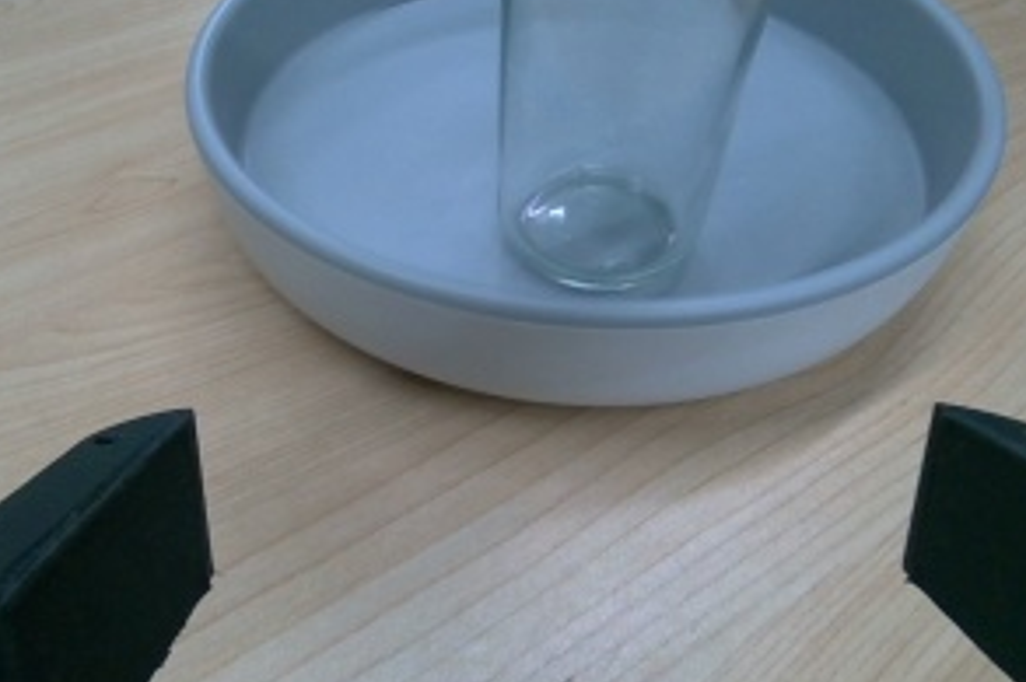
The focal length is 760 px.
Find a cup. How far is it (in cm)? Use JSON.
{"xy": [628, 43], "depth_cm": 15.5}
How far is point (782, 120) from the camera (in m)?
0.27
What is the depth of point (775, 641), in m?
0.17
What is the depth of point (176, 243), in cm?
25.0
